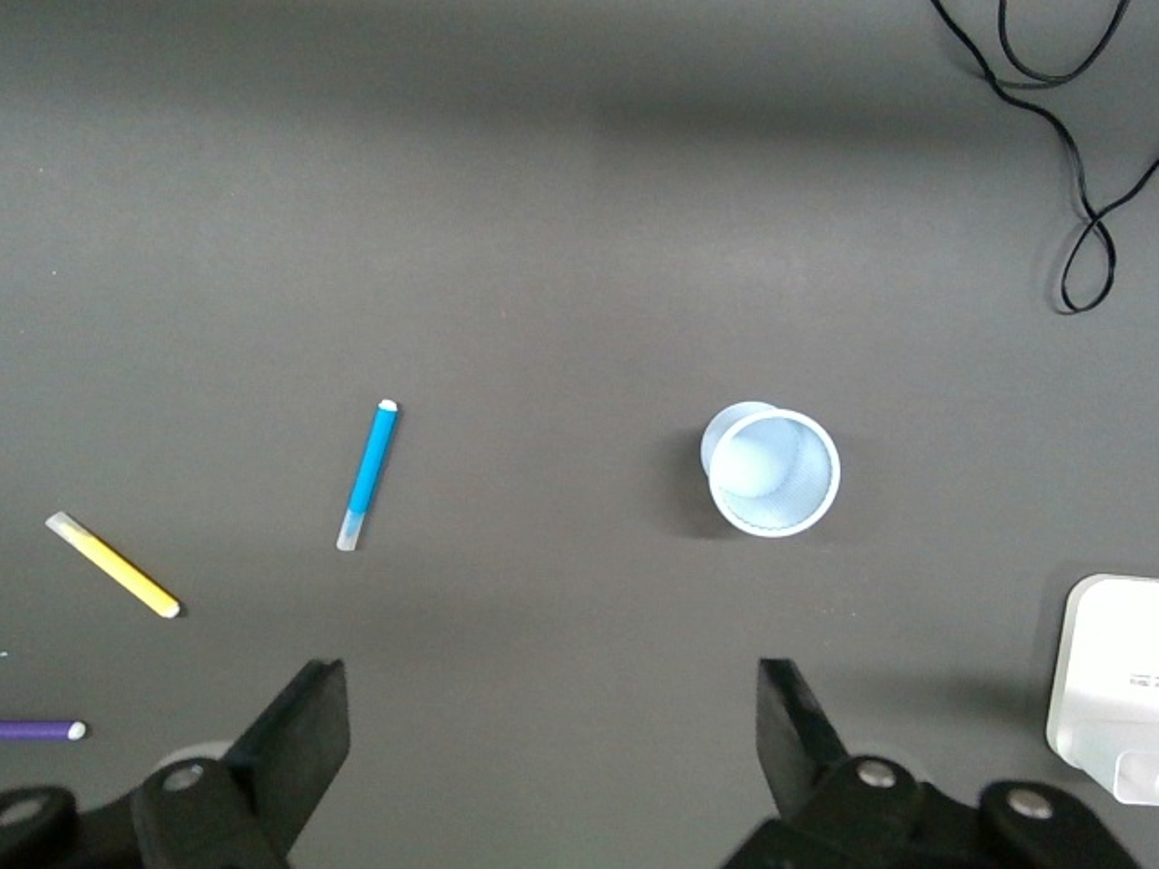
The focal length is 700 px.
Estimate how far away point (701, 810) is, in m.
0.621
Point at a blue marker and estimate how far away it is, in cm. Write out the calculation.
Position in the image: (384, 420)
Endpoints: (345, 549), (391, 400)
Apparent size = sqrt((391 - 345)**2 + (549 - 400)**2) = 156 px
Real size ~ 13.5 cm
Depth = focal length * real size / apparent size = 700 * 13.5 / 156 = 60.6 cm
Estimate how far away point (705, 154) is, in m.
0.552
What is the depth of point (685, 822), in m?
0.623
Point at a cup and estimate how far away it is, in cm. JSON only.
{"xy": [770, 462], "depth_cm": 55.4}
